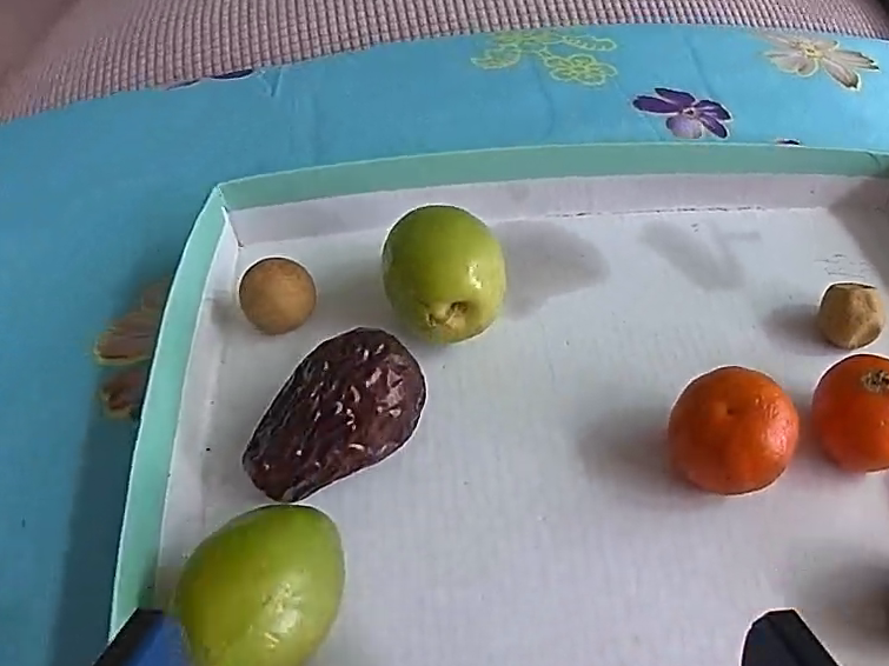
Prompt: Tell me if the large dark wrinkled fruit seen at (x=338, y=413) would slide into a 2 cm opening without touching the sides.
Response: no

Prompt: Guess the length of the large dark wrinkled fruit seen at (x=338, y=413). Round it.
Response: 6 cm

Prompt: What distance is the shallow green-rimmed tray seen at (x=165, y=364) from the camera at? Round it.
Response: 21 cm

